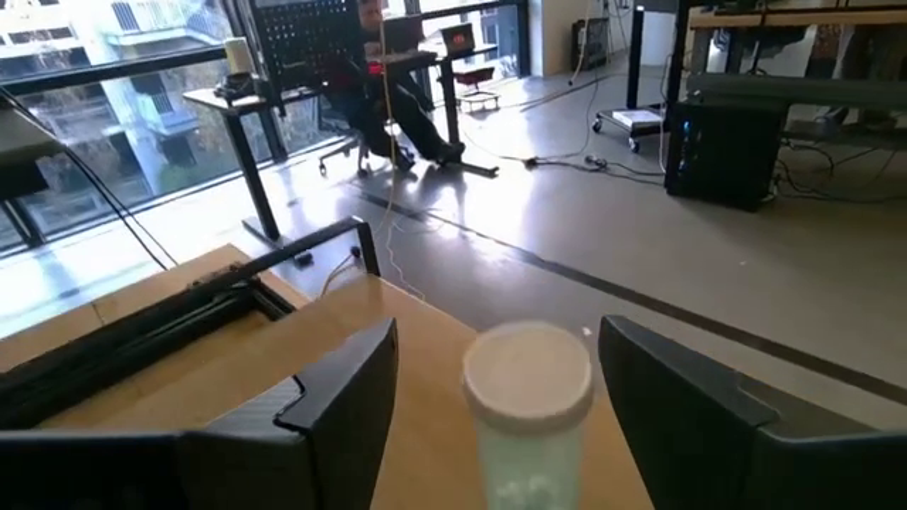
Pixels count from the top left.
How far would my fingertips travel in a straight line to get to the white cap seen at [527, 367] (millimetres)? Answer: 17 mm
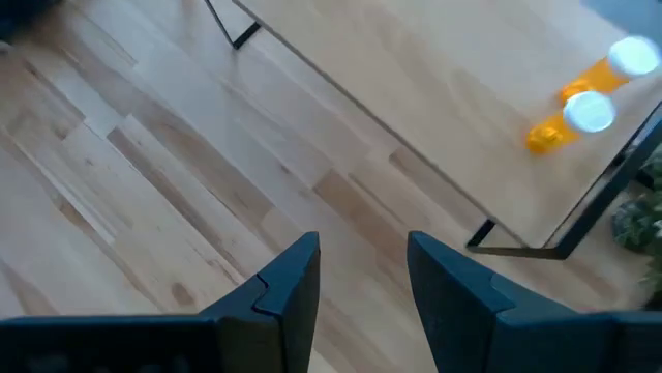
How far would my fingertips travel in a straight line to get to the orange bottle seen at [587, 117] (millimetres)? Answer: 184 mm
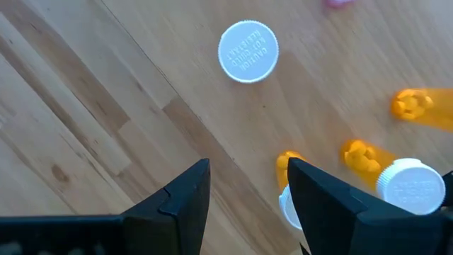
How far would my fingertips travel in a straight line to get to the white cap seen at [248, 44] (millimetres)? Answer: 55 mm
